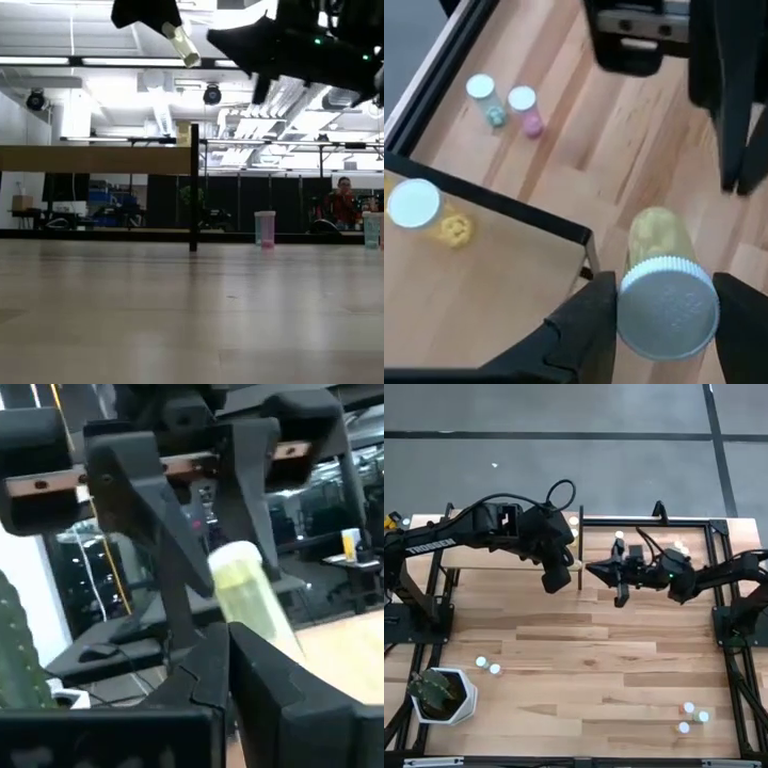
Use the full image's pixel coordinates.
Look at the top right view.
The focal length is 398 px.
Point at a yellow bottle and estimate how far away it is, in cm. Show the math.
Pixel: (660, 275)
Endpoints: (620, 284), (712, 284)
Span in pixels = 712 - 620 = 92 px
Real span ≈ 2.3 cm
Depth = focal length × real span / span in pixels = 398 × 2.3 / 92 = 9.9 cm
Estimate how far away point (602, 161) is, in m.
0.435
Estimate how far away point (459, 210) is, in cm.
26.3
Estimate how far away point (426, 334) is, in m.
0.245
